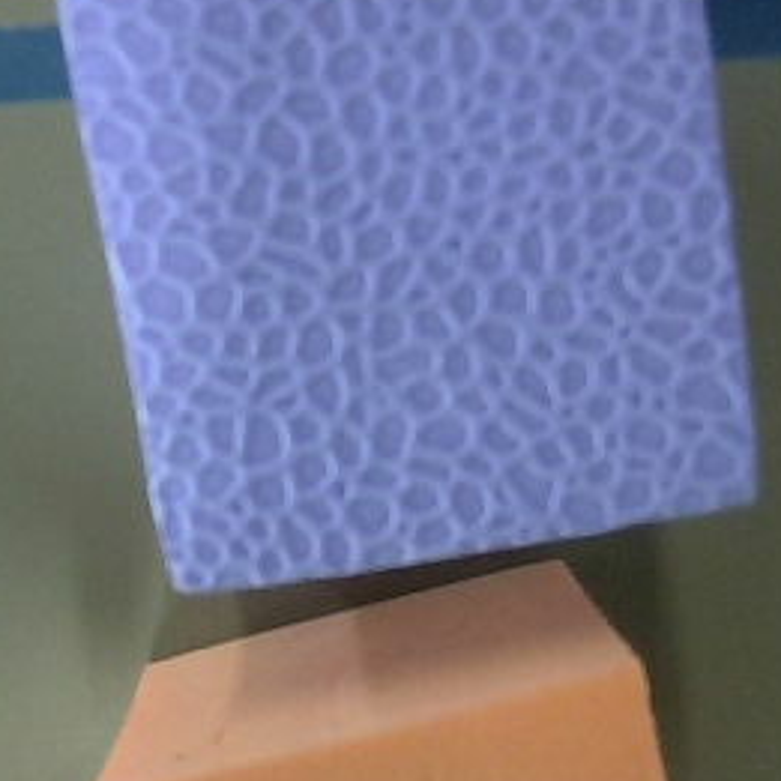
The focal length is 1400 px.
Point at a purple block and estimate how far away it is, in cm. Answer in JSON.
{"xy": [405, 163], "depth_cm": 12.9}
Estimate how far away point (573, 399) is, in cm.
13.3
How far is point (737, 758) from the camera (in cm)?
20.5
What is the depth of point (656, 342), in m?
0.132
